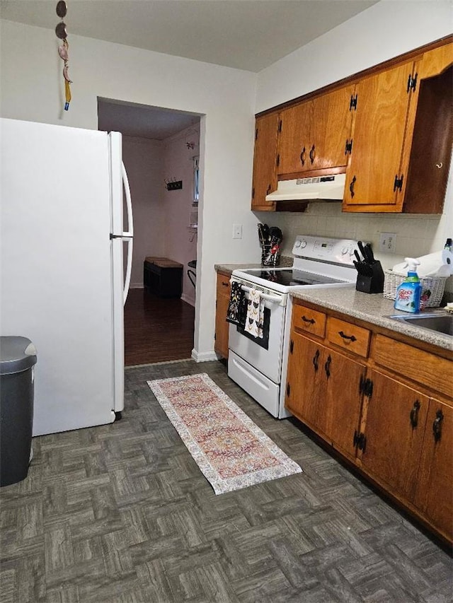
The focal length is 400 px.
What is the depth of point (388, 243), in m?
2.55
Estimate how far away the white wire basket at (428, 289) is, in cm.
207.0
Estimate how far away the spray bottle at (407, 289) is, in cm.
195.3
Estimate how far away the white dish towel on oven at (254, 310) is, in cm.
272.3
